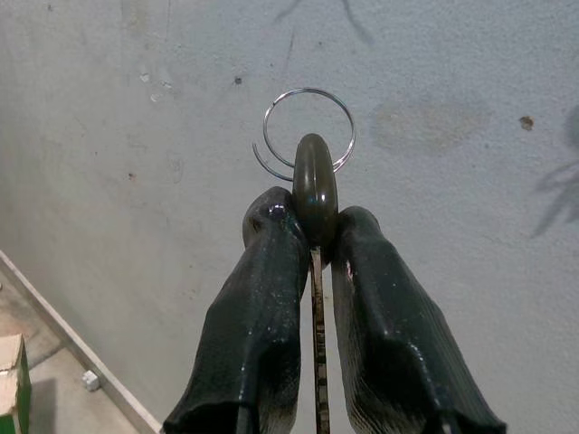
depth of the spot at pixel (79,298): 83.9 centimetres.
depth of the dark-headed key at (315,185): 9.4 centimetres.
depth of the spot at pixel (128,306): 68.0 centimetres.
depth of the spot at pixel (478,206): 25.3 centimetres.
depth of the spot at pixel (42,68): 59.3 centimetres.
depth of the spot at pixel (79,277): 80.2 centimetres.
